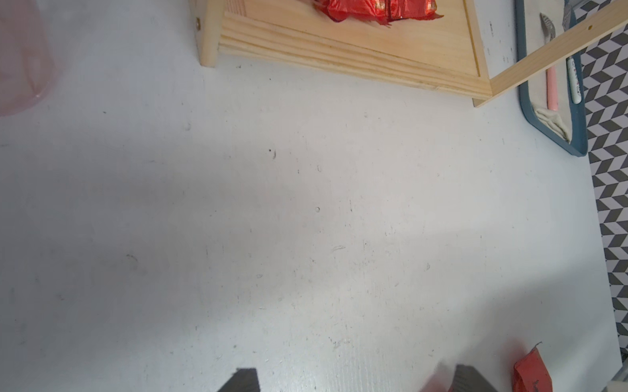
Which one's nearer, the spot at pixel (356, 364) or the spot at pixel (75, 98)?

the spot at pixel (75, 98)

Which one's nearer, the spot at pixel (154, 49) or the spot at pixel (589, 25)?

the spot at pixel (154, 49)

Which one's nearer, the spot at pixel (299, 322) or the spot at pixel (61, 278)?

the spot at pixel (61, 278)

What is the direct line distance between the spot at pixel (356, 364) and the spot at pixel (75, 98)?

9.0 inches

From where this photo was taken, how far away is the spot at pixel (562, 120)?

15.2 inches

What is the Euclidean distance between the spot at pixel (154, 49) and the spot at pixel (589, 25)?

13.5 inches

